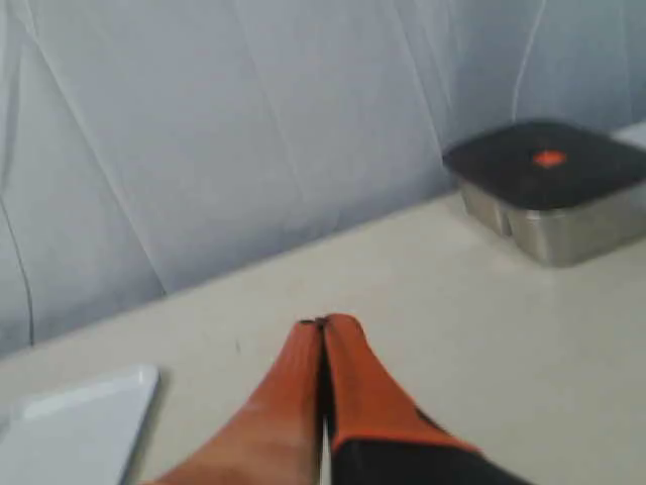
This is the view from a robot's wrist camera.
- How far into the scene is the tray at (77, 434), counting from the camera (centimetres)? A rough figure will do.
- 50 cm
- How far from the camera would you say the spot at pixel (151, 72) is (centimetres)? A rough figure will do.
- 64 cm
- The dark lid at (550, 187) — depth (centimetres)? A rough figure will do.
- 49 cm
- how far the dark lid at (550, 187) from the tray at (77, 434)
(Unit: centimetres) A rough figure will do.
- 53 cm
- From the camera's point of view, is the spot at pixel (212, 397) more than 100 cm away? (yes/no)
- No
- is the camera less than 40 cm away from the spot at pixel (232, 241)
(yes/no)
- No
